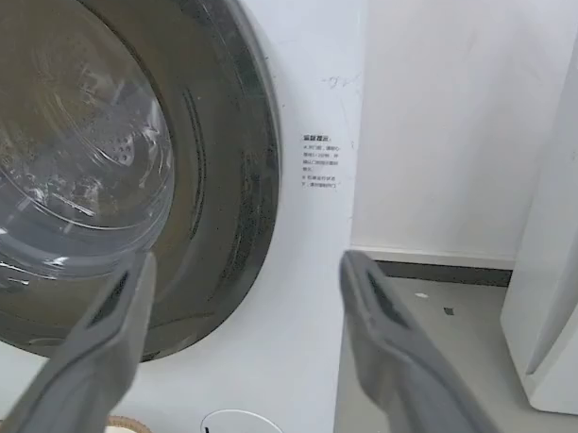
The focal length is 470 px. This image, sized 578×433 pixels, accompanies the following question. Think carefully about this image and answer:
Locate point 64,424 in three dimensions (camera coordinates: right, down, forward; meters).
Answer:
(-0.033, 0.031, 0.064)

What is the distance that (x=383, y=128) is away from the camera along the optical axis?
35.02 inches

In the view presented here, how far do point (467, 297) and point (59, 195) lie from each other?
32.34 inches

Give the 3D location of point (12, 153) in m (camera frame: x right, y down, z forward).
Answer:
(-0.305, -0.071, 0.485)

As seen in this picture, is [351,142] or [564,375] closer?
[351,142]

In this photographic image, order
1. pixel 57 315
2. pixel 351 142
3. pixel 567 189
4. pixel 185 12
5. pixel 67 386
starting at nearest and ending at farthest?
pixel 67 386 < pixel 185 12 < pixel 351 142 < pixel 57 315 < pixel 567 189

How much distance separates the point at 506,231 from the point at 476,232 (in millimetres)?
55

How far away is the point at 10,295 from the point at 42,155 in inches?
6.32

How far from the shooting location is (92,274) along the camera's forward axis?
0.483 m

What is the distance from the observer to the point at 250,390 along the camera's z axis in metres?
0.536

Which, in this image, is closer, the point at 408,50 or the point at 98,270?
the point at 98,270

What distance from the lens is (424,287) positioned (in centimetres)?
102.3

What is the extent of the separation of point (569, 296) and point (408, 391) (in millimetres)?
690

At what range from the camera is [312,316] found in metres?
0.472

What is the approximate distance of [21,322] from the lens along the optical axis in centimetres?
48.5

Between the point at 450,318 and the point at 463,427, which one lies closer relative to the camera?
the point at 463,427

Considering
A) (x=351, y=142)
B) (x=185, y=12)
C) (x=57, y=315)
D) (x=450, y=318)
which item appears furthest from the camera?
(x=450, y=318)

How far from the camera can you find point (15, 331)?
0.490 metres

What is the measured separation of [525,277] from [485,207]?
19.4 cm

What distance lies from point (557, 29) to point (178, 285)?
0.729 metres

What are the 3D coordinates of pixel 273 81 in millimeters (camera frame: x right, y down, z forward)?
(-13, -104, 364)

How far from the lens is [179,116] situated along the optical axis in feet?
1.175

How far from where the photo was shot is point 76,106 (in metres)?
0.439
